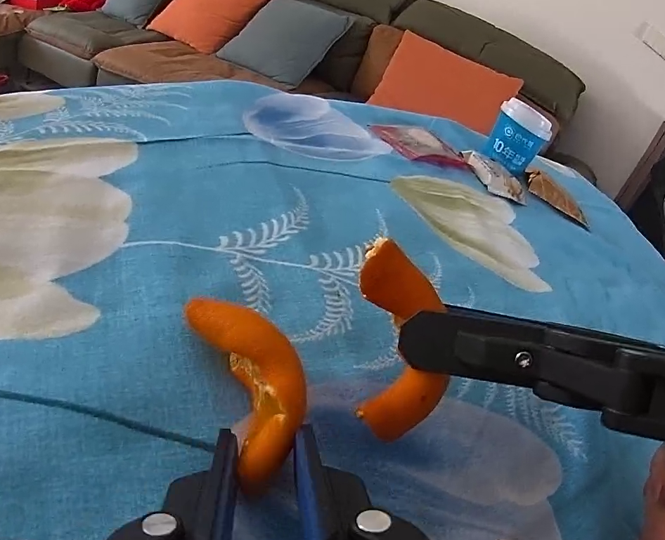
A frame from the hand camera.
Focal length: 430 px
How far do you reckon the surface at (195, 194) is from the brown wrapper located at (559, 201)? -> 0.378 metres.
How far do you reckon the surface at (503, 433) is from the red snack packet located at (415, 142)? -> 0.267 metres.
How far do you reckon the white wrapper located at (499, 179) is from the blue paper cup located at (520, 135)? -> 0.072 metres.
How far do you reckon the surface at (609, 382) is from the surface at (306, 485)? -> 0.077 metres.
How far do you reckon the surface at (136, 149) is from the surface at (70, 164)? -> 0.040 metres.
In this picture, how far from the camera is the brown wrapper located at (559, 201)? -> 0.417 metres.
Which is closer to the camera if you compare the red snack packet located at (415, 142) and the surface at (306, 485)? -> The surface at (306, 485).
